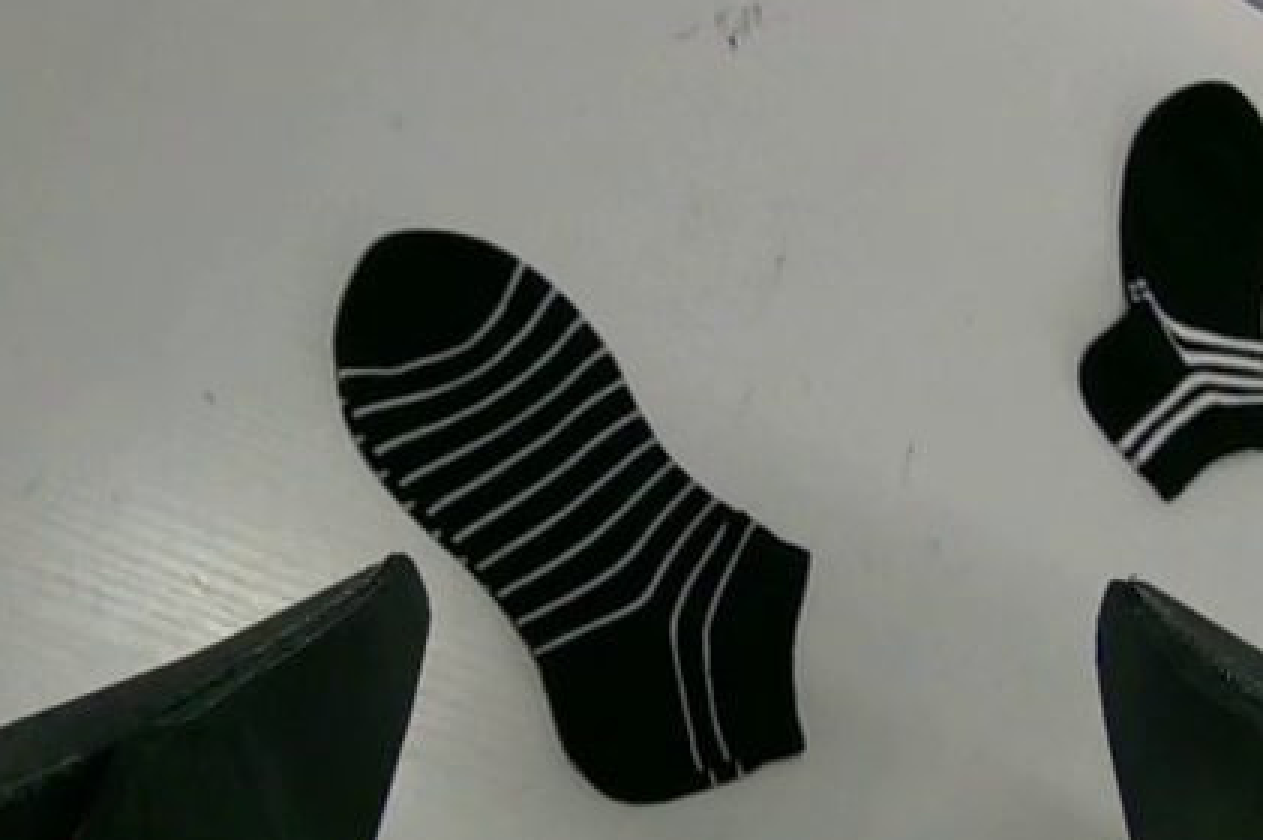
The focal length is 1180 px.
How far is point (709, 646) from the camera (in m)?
0.38
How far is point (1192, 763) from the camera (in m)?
0.11
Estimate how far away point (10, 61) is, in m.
0.36
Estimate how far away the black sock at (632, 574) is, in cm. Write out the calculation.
Physical span ≈ 20.7 cm
Edges: (400, 234), (762, 764)
Apparent span = sqrt((762 - 400)^2 + (764 - 234)^2) = 642 px
Depth = focal length * physical span / apparent span = 1180 * 20.7 / 642 = 38.0 cm
